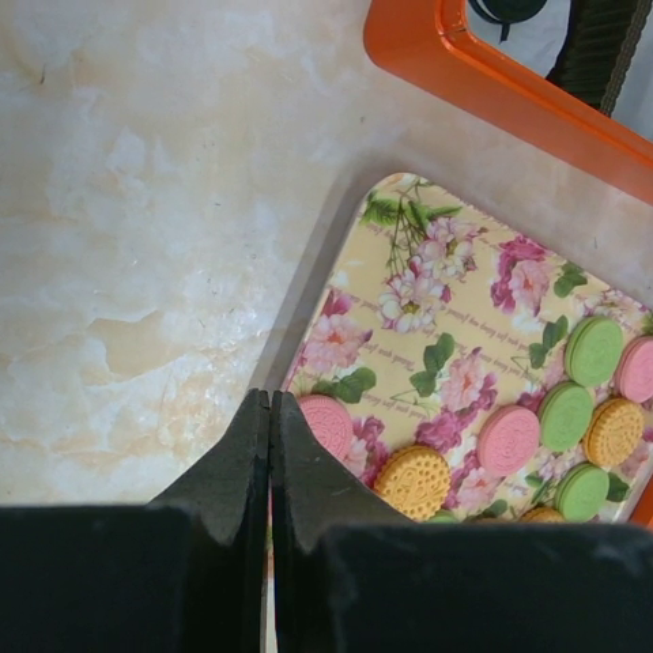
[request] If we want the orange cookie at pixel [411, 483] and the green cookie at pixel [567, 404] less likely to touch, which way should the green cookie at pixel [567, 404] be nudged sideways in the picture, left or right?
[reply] Right.
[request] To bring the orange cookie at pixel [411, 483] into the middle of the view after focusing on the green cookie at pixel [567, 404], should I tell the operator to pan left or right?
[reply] Left.
